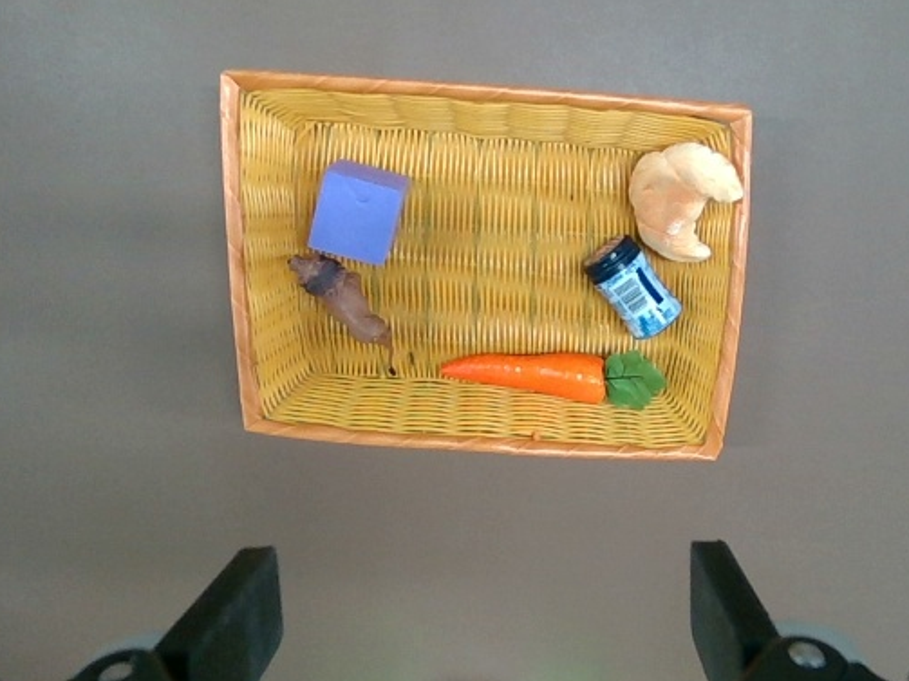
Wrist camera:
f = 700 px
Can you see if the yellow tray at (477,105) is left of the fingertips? Yes
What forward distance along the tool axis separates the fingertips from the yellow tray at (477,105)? Approximately 38 centimeters.
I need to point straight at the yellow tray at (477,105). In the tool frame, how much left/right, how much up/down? 3 centimeters to the left / 16 centimeters up.
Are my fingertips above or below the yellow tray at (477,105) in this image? Below.
